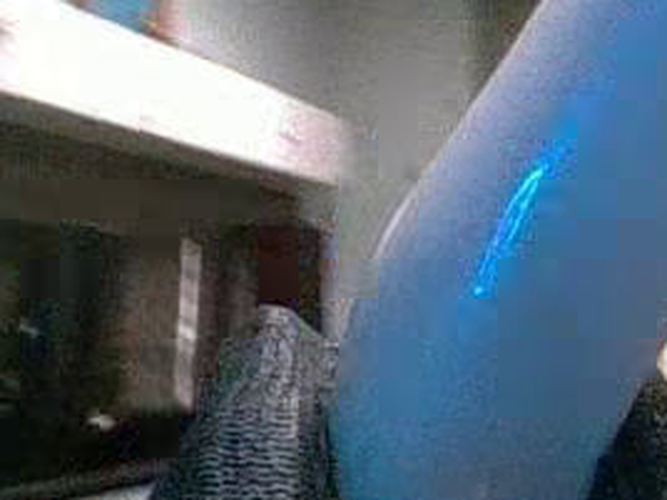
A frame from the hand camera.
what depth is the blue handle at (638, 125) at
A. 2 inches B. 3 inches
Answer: B
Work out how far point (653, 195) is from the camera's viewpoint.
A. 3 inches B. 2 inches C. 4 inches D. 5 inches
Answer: A
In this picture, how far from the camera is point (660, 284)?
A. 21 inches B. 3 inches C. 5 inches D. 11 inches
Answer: B
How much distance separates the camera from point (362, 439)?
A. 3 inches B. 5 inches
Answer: A
